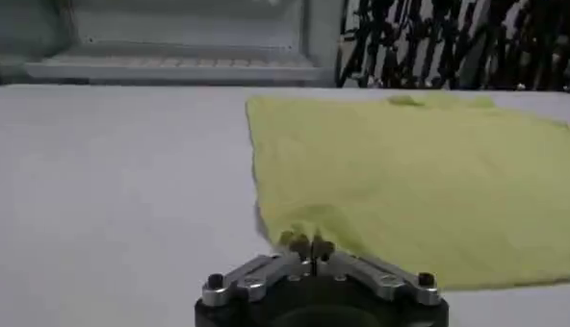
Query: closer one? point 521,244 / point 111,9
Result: Pretty sure it's point 521,244.
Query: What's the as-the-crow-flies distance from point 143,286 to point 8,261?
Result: ~10.1 cm
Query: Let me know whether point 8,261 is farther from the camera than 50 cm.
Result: nope
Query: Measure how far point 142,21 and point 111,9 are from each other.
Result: 11.3 cm
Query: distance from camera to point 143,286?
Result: Depth: 20.9 cm.
